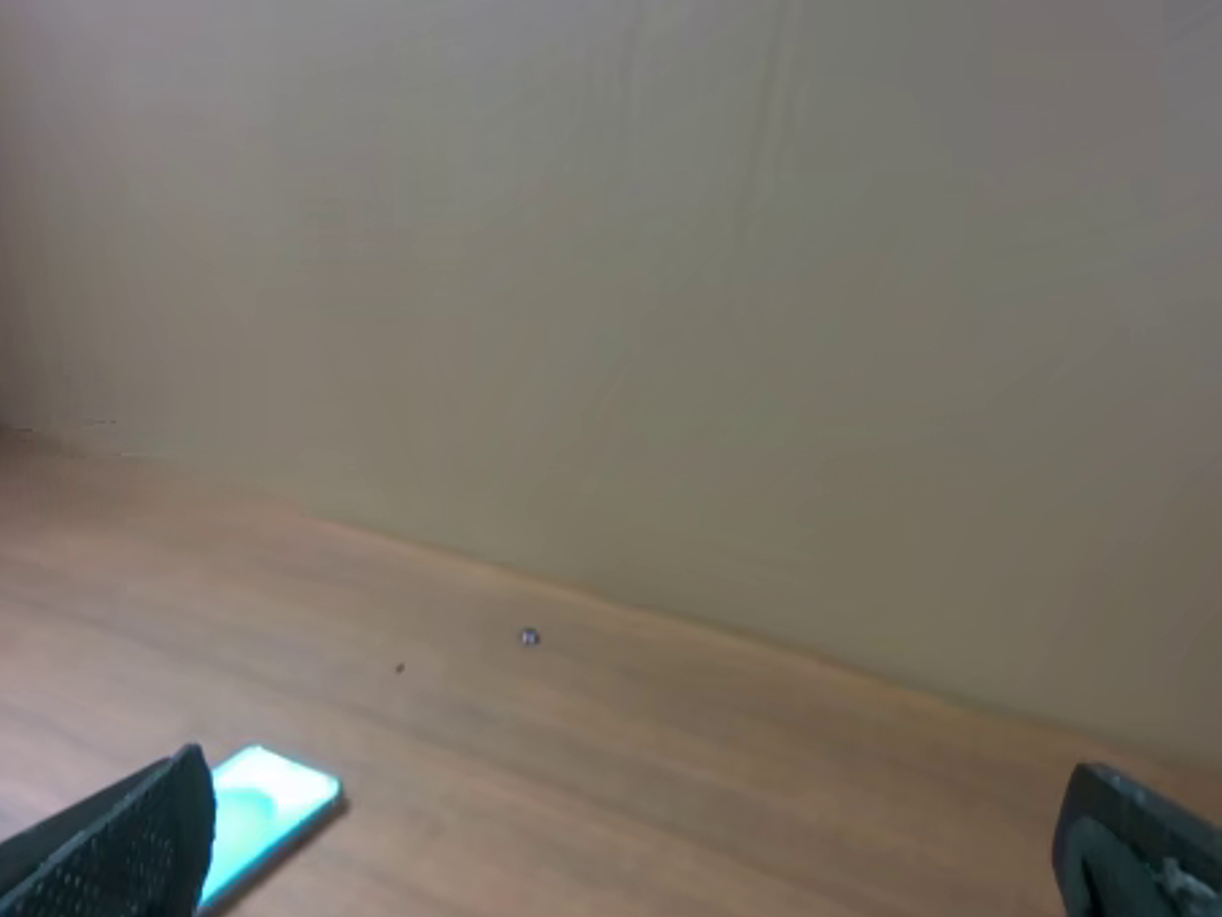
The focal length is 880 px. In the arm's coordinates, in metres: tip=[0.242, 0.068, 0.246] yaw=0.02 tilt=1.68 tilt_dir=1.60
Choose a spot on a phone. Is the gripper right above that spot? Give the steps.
Phone: pixel (276, 796)
Spot straight below the gripper: below the image
Offset right in the image ≈ -0.157 m
Offset up in the image ≈ 0.290 m
Image right, in the arm's axes = (cos(yaw), sin(yaw)) = (cos(0.02), sin(0.02)) = (1.000, 0.020)
Image up, in the arm's axes = (-sin(yaw), cos(yaw)) = (-0.020, 1.000)
Move = offset right × image right + offset up × image up = -0.157 × (1.000, 0.020) + 0.290 × (-0.020, 1.000) = (-0.163, 0.287) m
New position = tip + move = (0.242, 0.068) + (-0.163, 0.287) = (0.079, 0.355) m
Distance to move = √((-0.163)² + 0.287²) = 0.330 m
Lined up (within 0.02 m)? 0.330 ≥ 0.02, so no
